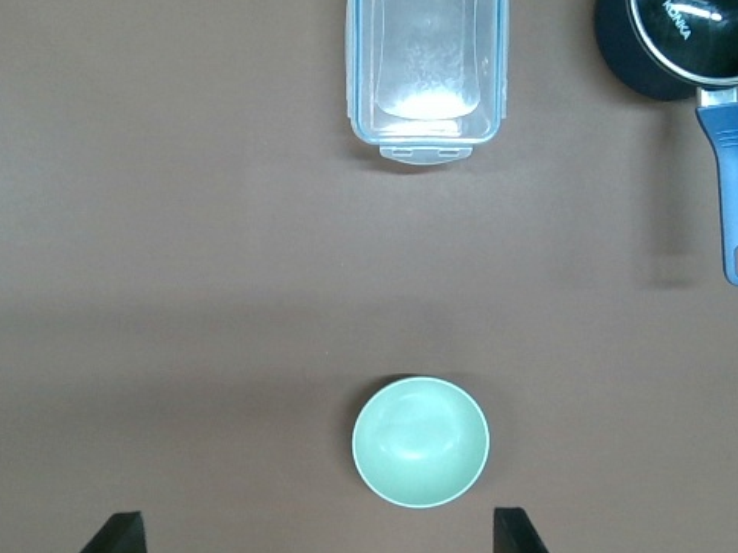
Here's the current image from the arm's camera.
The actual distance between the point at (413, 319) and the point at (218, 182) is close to 24 cm.
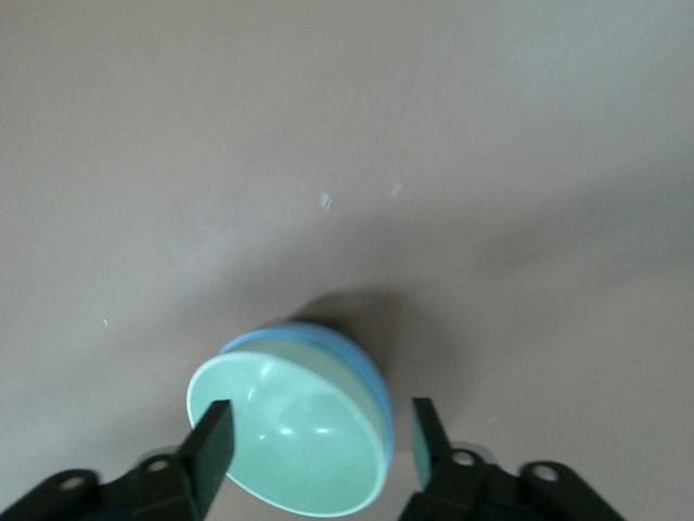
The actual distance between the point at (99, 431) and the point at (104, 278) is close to 17 cm.
